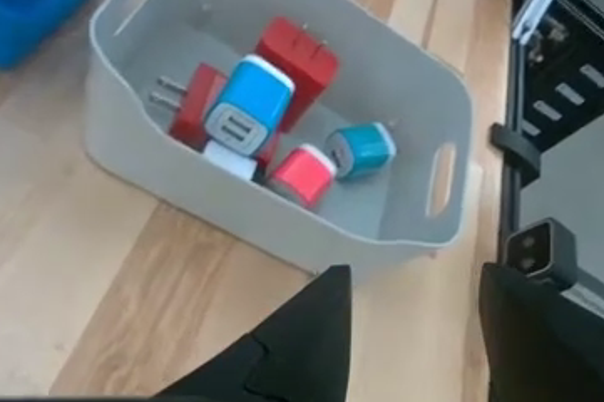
Sideways adjustment for the red block at (290,47)? Measure in cm. Roughly is fine.
Answer: Left: 6 cm
In the wrist-mounted camera's frame, is an up or a down shift needed to point at the red block at (290,47)?
Answer: Up
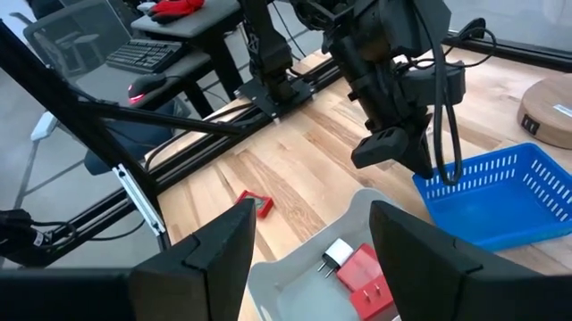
Sideways adjustment for the red plug adapter at (360,270)? Measure in cm. Roughly is fine.
Answer: Right: 8 cm
In the wrist-mounted camera's frame, is an up or a down shift needed to point at the pale grey tray at (297,295)?
Answer: Down
